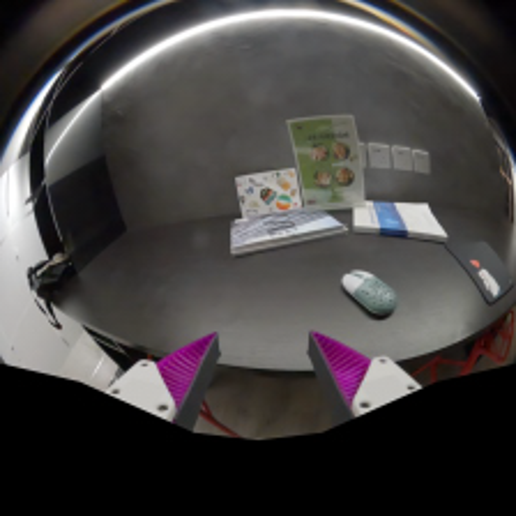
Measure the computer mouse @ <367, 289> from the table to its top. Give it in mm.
45 mm
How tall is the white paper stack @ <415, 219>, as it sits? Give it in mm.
54 mm
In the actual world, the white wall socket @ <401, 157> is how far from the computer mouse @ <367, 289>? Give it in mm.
612 mm
